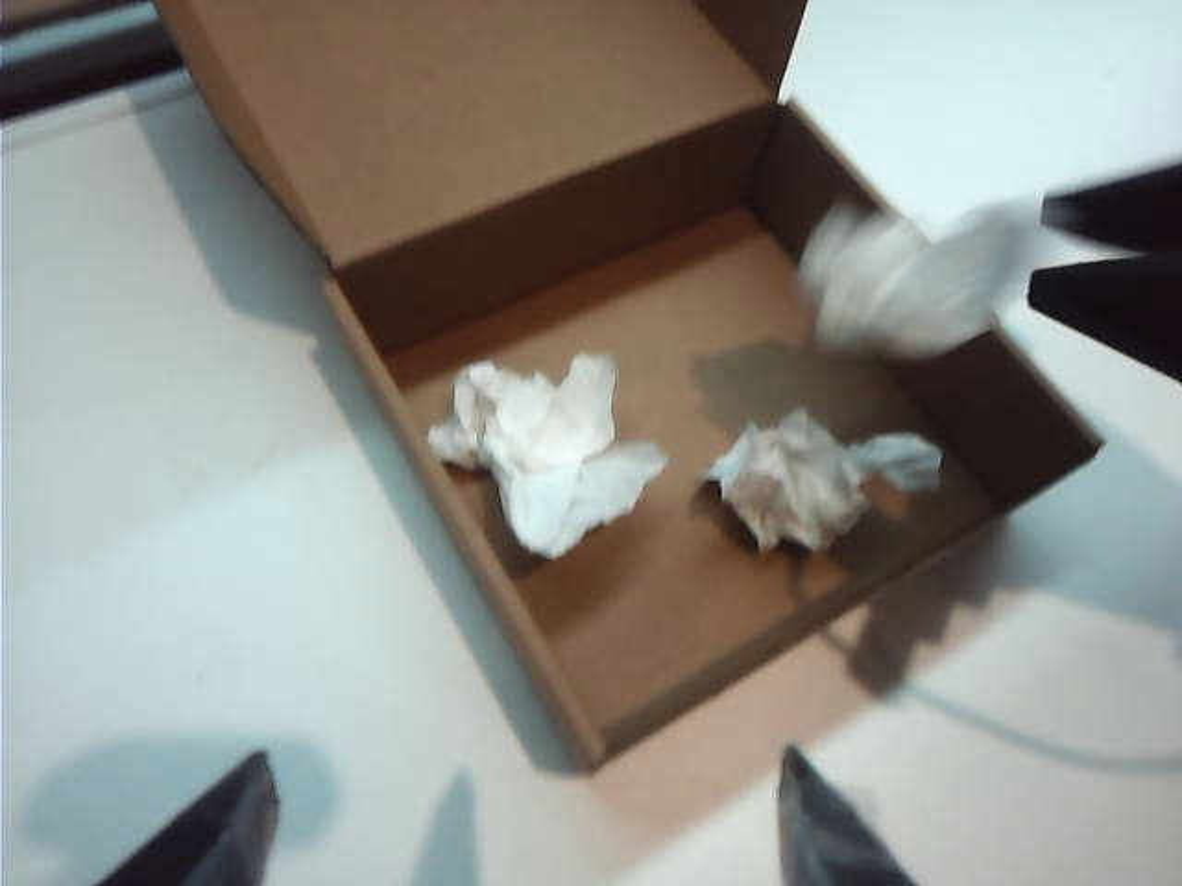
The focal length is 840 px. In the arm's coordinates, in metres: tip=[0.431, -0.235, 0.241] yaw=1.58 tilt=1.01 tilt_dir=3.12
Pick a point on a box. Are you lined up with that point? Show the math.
Box: pixel (527, 183)
Going straight down, the gripper lands at: (538, 861)
Error right in the picture ≈ -0.016 m
Error up in the picture ≈ 0.224 m
Picture right, in the arm's axes = (cos(yaw), sin(yaw)) = (cos(1.58), sin(1.58)) = (-0.009, 1.000)
Picture up, in the arm's axes = (-sin(yaw), cos(yaw)) = (-1.000, -0.009)
Move = error right · picture right + error up · picture up = -0.016 · (-0.009, 1.000) + 0.224 · (-1.000, -0.009) = (-0.224, -0.018) m
Target = tip + move = (0.431, -0.235) + (-0.224, -0.018) = (0.207, -0.253) m
Distance to move = √((-0.224)² + (-0.018)²) = 0.225 m
Lined up (within 0.02 m)? 0.225 ≥ 0.02, so no
